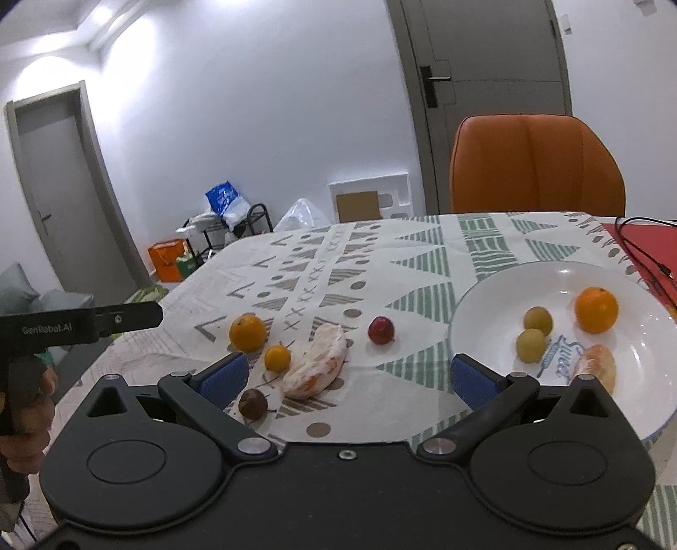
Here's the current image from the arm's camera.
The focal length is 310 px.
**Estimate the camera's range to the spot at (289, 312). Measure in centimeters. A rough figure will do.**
35cm

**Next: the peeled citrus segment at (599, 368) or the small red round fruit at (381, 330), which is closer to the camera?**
the peeled citrus segment

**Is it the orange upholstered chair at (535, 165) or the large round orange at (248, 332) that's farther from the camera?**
the orange upholstered chair

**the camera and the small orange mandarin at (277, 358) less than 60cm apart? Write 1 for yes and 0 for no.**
1

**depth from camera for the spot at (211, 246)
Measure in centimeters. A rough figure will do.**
220cm

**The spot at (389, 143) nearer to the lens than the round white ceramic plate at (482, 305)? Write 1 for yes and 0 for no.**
0

